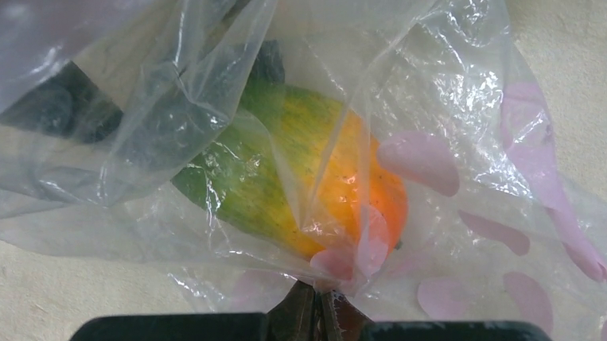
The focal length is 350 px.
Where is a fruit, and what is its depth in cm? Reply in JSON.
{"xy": [228, 180], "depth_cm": 14.5}
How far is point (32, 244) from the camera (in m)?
0.18
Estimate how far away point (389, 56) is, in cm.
16.2
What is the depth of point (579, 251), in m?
0.16
